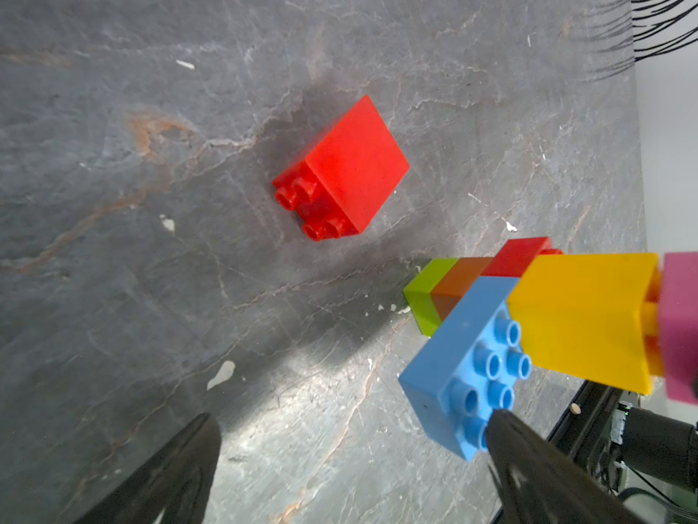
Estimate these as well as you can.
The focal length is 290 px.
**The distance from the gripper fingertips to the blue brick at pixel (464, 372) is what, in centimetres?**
Around 4.3 cm to the blue brick at pixel (464, 372).

